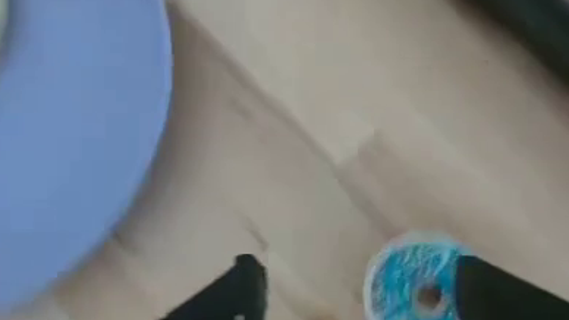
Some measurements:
viewer distance to the mini blue donut at x=415, y=300 (metres) = 0.170
pixel x=406, y=291 depth estimate (metres) = 0.170
pixel x=559, y=200 depth estimate (metres) = 0.185
distance pixel x=248, y=206 to the mini blue donut at x=415, y=300 (metres) = 0.078
viewer distance to pixel x=533, y=24 (metres) = 0.194
straight-line distance pixel x=428, y=119 to pixel x=533, y=24 (metres) = 0.057
pixel x=428, y=119 depth estimate (metres) = 0.198
estimated depth of pixel x=552, y=106 (metres) = 0.192
